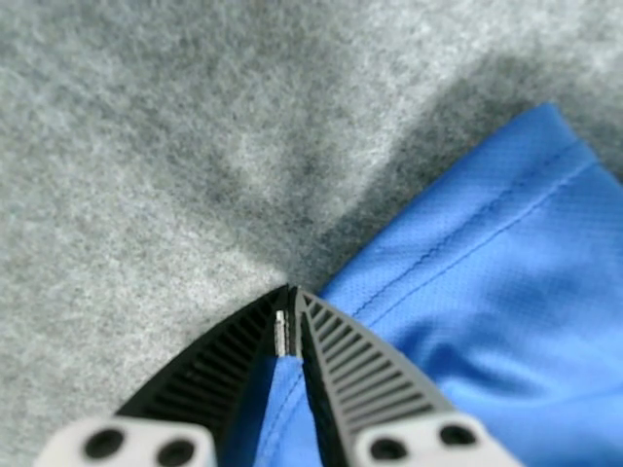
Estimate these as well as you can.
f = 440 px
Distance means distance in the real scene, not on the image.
Operator: How far would I have to move to get from the spot at pixel (152,254) to the spot at pixel (248,270) in a straight line?
Robot: It's about 30 mm.
Operator: What's the depth to the spot at pixel (248,270)?
Robot: Looks like 139 mm.
Operator: Give me the range from the camera to the spot at pixel (531,283).
Robot: Roughly 127 mm.
Operator: I'd like the distance from the camera to the spot at pixel (445,214).
Robot: Estimated at 121 mm.
Operator: Camera-to-spot at pixel (270,37) range?
Robot: It's 109 mm away.
Operator: What's the distance from my viewpoint to the spot at pixel (145,247)?
Robot: The spot at pixel (145,247) sits about 135 mm away.
Operator: depth from camera for the spot at pixel (289,302)
Robot: That's 125 mm.
Operator: Estimate, in the real 3D scene, the distance from the spot at pixel (145,247) to the spot at pixel (289,302).
Robot: About 48 mm.
